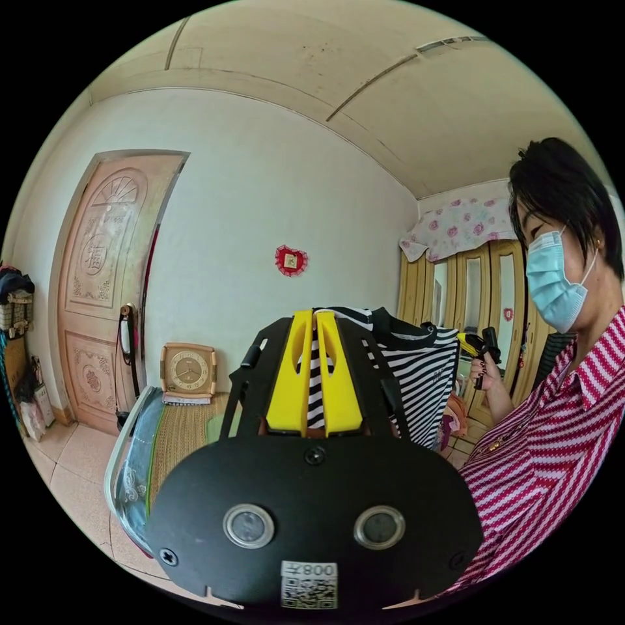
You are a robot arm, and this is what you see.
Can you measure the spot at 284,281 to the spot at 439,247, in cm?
206.1 centimetres.
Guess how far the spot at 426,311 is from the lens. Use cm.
218.4 centimetres.
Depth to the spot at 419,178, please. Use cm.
239.7 centimetres.
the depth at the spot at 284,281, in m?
1.707 metres.
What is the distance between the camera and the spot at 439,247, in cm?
200.2 centimetres.
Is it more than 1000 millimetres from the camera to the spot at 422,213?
Yep.
